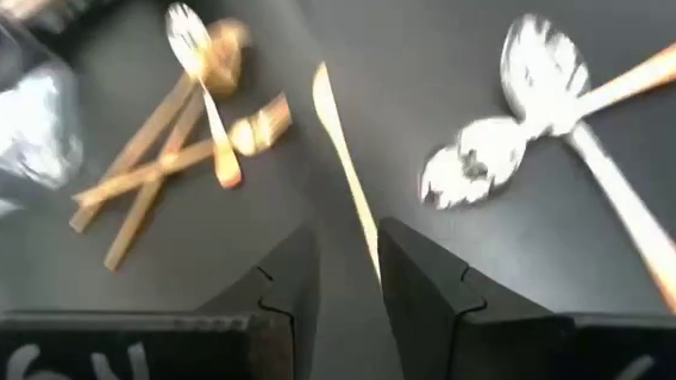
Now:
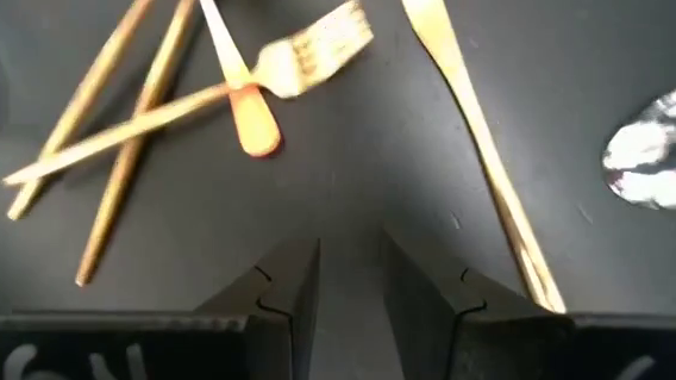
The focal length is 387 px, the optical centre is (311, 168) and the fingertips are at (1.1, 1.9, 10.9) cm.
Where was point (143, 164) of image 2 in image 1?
[160, 199]
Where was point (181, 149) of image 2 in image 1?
[183, 186]
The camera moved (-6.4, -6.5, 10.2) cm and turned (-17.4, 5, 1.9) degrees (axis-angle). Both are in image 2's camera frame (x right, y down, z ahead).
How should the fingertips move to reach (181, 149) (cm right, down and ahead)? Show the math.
Same point in image 1: (183, 186)
Lens distortion: small
Corrected for the turn = (183, 186) rotated by (17.4, -5, -1.9) degrees = (138, 70)
Disparity in y = 70 - 149 = -79 px
Pixels from centre = 70 - 168 = -98 px
Depth = (focal length × move down - pixels from centre × move ahead) / disparity = (387 × (-6.5) - (-98) × 10.2) / (-79) = (-2515.5 - (-999.6)) / (-79) = -1515.9 / (-79) = 19.2 cm
Right of the camera = (x - centre x) × depth / focal length = (181 - 311) × 19.2 / 387 = -6.4 cm
Down from the camera = (y - centre y) × depth / focal length = (149 - 168) × 19.2 / 387 = -0.9 cm
From the fingertips = (right, down, depth) - fingertips = (-6.4, -0.9, 19.2) - (1.1, 1.9, 10.9) = (-7.5, -2.8, 8.3) cm
Would the fingertips close on that exact spot? no
